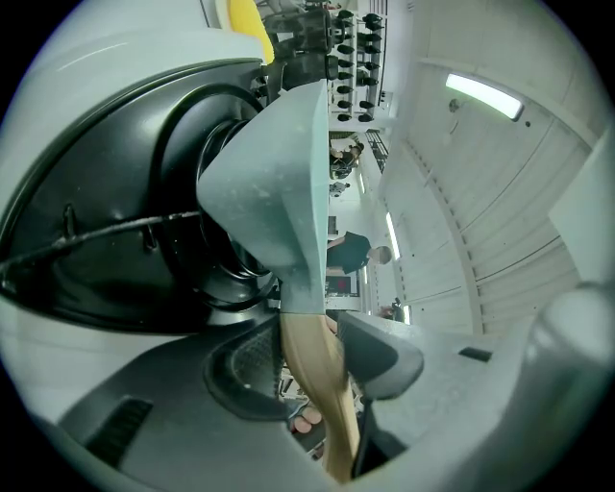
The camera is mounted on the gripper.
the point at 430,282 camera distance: 83.6 in
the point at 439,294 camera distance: 73.4 in
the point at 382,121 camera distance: 97.3 in
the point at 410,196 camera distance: 110.0 in
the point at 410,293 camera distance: 107.9 in
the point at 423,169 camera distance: 86.4 in
